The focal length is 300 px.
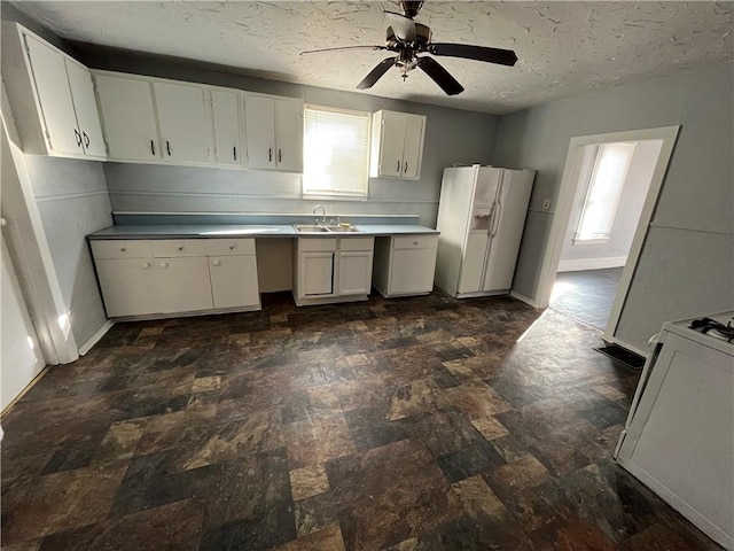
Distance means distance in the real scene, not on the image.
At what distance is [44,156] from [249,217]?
1.73m

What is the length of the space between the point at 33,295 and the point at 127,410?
1.12m

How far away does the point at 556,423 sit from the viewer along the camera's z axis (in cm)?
205

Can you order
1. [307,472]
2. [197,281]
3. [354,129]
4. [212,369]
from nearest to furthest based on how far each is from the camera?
1. [307,472]
2. [212,369]
3. [197,281]
4. [354,129]

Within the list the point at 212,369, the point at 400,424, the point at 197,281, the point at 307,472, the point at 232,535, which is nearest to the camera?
the point at 232,535

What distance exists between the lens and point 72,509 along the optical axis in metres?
1.40

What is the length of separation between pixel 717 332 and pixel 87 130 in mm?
4341

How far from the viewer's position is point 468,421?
2023 mm

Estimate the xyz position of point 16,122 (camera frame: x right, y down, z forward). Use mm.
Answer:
(-2268, -991, 1966)

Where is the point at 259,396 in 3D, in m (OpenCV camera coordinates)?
(-0.76, 0.86, 2.16)

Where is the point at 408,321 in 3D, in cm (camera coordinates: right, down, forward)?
(47, 52, 340)

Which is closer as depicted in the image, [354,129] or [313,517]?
[313,517]

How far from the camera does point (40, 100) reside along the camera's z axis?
201 centimetres

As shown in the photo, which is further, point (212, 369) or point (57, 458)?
point (212, 369)

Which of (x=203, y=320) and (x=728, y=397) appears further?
(x=203, y=320)

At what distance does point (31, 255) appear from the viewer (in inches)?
83.0

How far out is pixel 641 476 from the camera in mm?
1663

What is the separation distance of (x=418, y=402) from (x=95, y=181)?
3520mm

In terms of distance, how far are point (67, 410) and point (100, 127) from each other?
7.59ft

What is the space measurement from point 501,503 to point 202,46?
3807mm

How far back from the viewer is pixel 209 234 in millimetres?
3008

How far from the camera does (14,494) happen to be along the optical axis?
1.44 m

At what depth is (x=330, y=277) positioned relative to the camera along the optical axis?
363 cm
